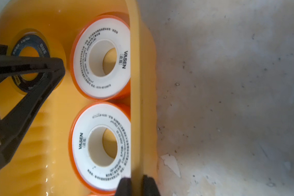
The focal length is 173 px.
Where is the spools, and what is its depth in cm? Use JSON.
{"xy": [82, 66], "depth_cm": 14.3}
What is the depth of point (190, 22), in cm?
14.6
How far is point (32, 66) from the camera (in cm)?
12.8
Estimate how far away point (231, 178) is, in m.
0.125
